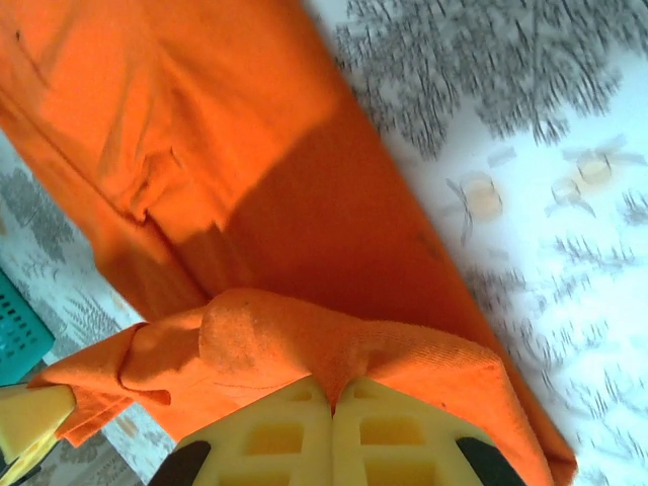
Q: camera to the spot at (59, 116) distance pls
In centimetres, please. Format: JSON
A: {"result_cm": 20.2}
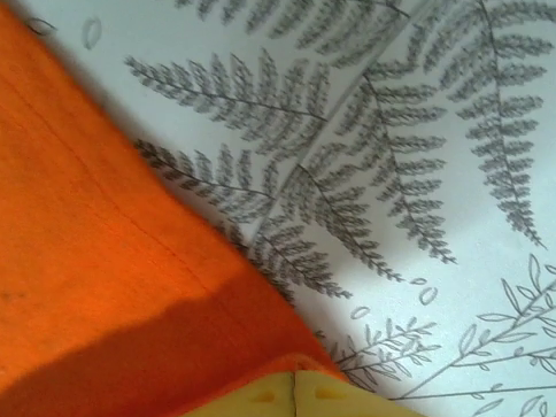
Q: camera to the spot at (349, 29) distance pls
In centimetres, please. Format: JSON
A: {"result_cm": 8.6}
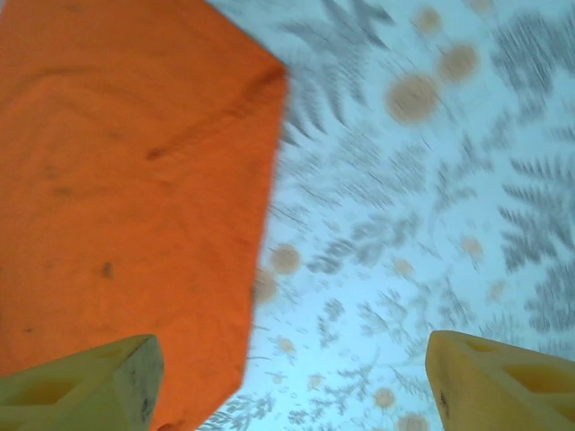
Q: camera to the spot at (552, 151) distance pls
In centimetres, please. Format: JSON
A: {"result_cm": 26.2}
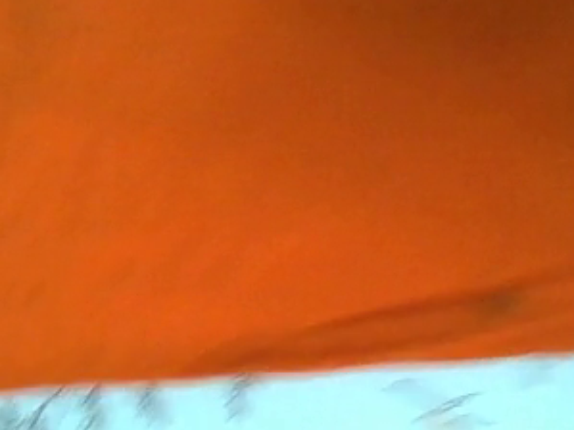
Q: camera to the spot at (375, 298) distance pls
In centimetres, please. Format: JSON
A: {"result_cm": 17.2}
